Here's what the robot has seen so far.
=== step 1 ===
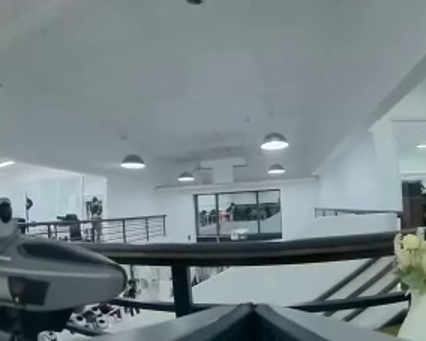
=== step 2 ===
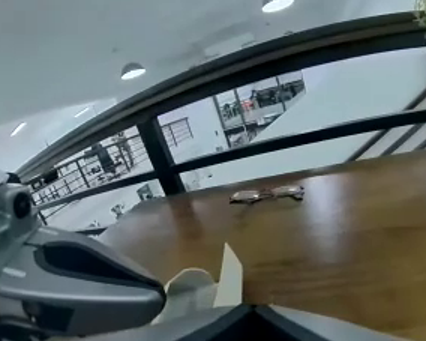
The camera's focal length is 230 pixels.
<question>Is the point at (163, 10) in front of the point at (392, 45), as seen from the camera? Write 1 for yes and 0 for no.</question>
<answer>0</answer>
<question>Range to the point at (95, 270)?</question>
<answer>15.1 cm, roughly.</answer>
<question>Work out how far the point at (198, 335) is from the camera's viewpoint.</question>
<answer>I'd estimate 6.7 cm.</answer>
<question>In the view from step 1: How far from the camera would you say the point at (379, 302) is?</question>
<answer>About 54.5 cm from the camera.</answer>
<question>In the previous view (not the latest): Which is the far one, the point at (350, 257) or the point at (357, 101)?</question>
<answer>The farther one is the point at (357, 101).</answer>
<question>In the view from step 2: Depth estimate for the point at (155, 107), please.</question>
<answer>Around 62.5 cm.</answer>
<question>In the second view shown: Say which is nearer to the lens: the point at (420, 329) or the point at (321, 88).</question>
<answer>the point at (420, 329)</answer>
